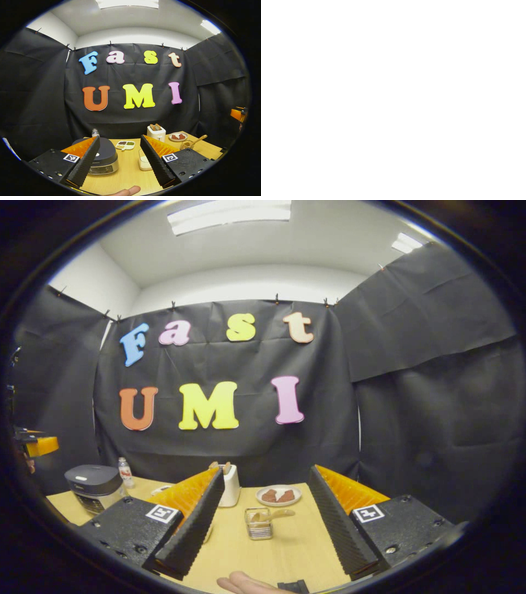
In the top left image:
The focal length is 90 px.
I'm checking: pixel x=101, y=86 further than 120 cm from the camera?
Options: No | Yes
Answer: No
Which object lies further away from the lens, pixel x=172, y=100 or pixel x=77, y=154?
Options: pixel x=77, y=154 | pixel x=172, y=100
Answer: pixel x=172, y=100
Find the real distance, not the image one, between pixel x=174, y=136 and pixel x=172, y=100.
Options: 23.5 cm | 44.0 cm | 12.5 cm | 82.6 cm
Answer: 44.0 cm
